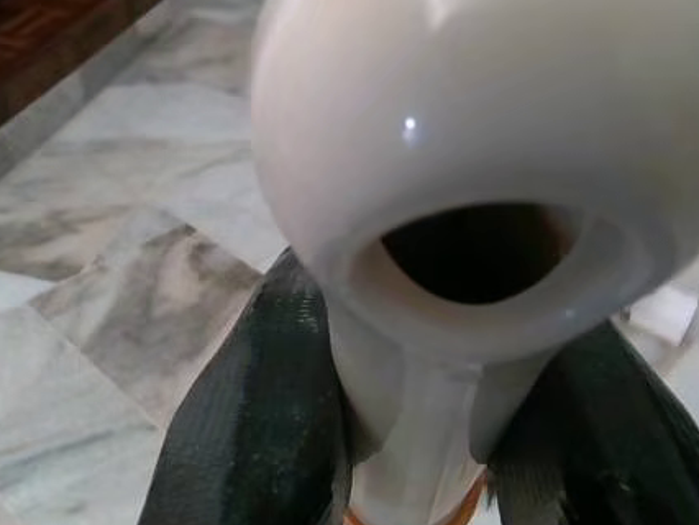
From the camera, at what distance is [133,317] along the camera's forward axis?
3.558 feet

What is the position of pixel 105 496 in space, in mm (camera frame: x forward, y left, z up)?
(879, 313, -299)

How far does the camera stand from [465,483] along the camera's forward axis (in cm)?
8.6

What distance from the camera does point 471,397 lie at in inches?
2.55

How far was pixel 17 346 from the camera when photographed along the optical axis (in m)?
1.04

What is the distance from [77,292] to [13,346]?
13.1cm

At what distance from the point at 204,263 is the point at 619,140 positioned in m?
1.16

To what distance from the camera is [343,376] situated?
6.8cm

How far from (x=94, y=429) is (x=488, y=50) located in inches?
39.00

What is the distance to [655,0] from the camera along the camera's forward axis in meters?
0.06

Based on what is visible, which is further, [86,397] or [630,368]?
[86,397]

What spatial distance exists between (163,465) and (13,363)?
3.537ft

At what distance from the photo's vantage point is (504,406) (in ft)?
0.23

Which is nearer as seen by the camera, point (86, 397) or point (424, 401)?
point (424, 401)

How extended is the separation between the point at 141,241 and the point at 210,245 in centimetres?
12.5

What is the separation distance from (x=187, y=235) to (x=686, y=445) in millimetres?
1212

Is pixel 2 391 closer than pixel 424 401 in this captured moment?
No

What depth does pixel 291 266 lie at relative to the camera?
8.0cm

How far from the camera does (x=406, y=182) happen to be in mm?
58

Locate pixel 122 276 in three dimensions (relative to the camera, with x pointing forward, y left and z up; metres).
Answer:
(1.152, 0.389, -0.022)

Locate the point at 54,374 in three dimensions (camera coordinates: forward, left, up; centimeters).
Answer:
(100.4, 43.6, -16.5)
